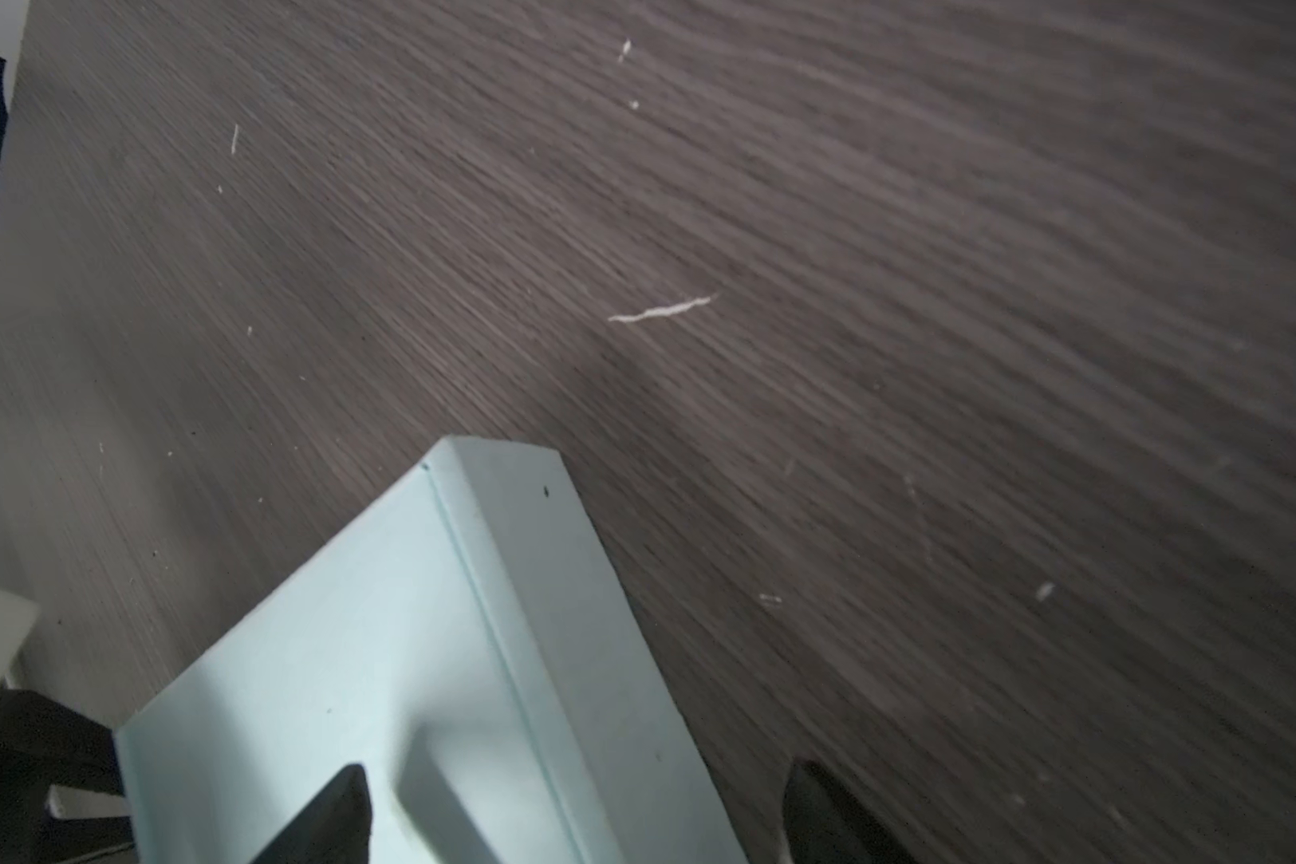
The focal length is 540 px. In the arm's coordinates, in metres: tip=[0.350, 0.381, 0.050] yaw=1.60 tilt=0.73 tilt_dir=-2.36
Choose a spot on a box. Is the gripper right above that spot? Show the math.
Box: pixel (348, 705)
Spot straight below the gripper: (575, 789)
Error right in the picture ≈ -0.044 m
Error up in the picture ≈ 0.009 m
Picture right, in the arm's axes = (cos(yaw), sin(yaw)) = (cos(1.60), sin(1.60)) = (-0.029, 1.000)
Picture up, in the arm's axes = (-sin(yaw), cos(yaw)) = (-1.000, -0.029)
Move = error right × picture right + error up × picture up = -0.044 × (-0.029, 1.000) + 0.009 × (-1.000, -0.029) = (-0.008, -0.044) m
Target = tip + move = (0.350, 0.381) + (-0.008, -0.044) = (0.342, 0.337) m
Distance to move = √((-0.008)² + (-0.044)²) = 0.045 m
Lined up (within 0.02 m)? 0.045 ≥ 0.02, so no
